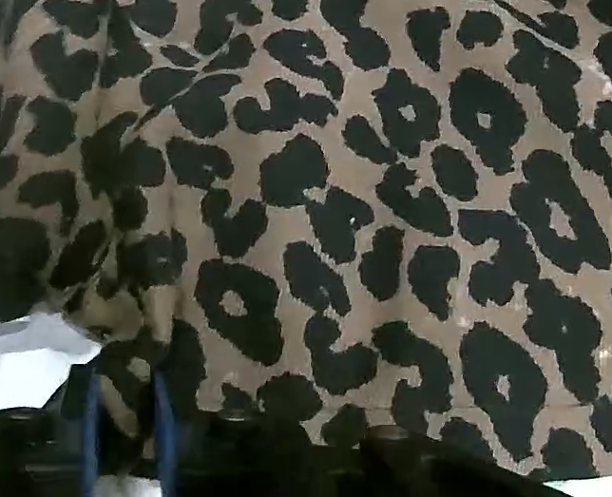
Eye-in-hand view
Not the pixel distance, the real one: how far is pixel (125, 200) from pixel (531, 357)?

108 millimetres

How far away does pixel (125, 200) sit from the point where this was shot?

Close to 177 millimetres.

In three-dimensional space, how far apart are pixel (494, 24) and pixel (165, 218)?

Just about 110 millimetres.

